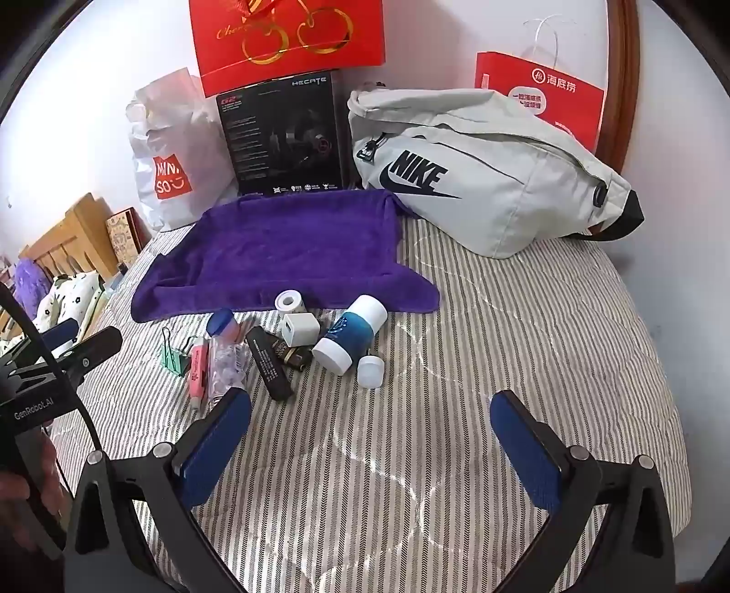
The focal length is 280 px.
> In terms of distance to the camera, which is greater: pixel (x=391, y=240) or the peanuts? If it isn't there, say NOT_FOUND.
NOT_FOUND
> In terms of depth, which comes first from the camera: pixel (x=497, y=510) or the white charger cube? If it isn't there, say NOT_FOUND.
pixel (x=497, y=510)
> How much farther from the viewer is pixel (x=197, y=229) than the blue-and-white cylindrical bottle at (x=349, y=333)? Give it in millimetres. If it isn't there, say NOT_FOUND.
152 millimeters
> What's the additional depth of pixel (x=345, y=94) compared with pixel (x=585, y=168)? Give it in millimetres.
157 millimeters
